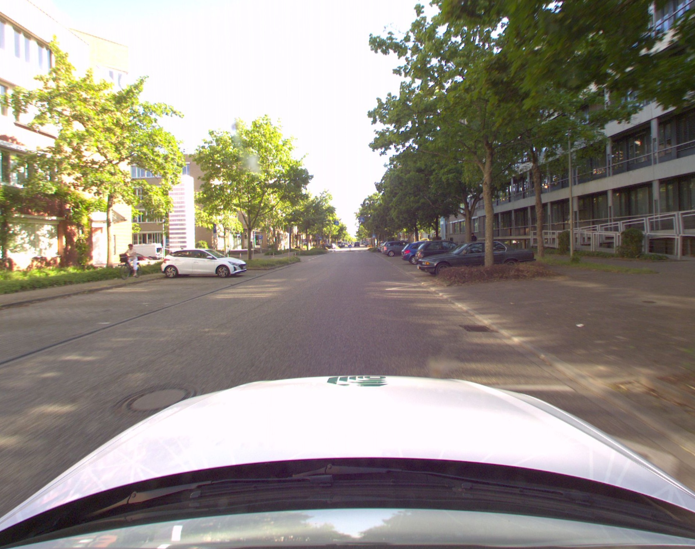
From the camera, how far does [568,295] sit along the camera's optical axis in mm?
8452

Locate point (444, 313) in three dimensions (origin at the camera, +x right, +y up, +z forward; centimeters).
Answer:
(208, -81, 778)

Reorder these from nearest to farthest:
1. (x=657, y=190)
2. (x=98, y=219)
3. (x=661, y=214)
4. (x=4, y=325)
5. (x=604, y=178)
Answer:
(x=4, y=325) < (x=661, y=214) < (x=657, y=190) < (x=604, y=178) < (x=98, y=219)

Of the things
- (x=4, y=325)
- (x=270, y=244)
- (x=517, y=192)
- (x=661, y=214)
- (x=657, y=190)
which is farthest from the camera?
(x=270, y=244)

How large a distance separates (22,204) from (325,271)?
1542cm

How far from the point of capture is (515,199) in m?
38.7

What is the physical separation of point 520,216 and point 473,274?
3551 centimetres

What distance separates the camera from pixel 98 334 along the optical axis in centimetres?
689

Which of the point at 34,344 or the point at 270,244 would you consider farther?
the point at 270,244

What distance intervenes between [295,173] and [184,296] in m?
13.4

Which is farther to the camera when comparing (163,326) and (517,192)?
(517,192)

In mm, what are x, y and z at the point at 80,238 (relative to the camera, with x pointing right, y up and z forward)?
(-16069, 2207, 21606)

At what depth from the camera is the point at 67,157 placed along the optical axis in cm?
1782

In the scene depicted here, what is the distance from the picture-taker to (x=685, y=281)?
9310 millimetres

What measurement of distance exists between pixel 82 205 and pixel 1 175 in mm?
3805

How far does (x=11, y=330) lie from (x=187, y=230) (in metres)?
28.7

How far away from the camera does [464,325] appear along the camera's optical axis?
672 centimetres

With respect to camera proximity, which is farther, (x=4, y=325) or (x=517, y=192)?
(x=517, y=192)

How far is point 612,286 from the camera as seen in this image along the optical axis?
9.25 meters

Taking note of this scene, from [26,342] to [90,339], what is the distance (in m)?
1.07

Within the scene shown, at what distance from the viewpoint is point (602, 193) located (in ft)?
86.7

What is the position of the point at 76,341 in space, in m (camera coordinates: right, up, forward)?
(-4.75, -1.13, 6.47)

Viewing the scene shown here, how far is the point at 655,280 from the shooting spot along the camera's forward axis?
977cm
